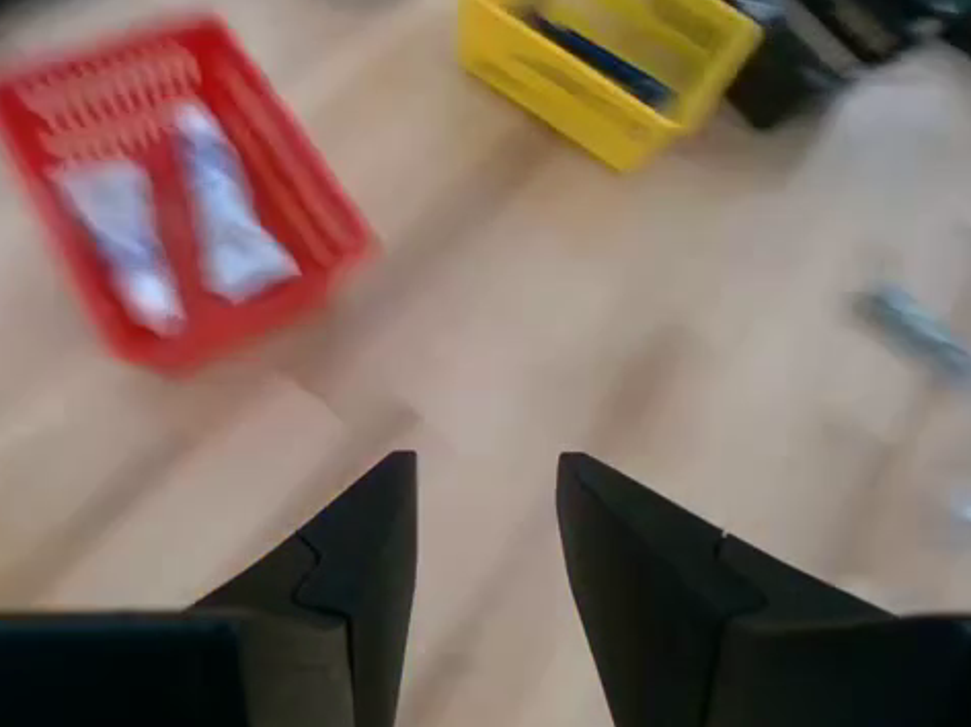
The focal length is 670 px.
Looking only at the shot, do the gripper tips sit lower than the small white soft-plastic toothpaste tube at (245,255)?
yes
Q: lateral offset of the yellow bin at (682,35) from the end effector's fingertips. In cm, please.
14.4 cm to the right
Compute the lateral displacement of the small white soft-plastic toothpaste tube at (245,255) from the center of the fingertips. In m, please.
0.098 m to the left
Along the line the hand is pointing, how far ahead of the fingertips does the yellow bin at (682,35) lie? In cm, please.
35.7 cm
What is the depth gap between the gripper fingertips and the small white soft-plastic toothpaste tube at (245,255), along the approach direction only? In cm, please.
21.7 cm
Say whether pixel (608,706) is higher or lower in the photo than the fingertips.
lower
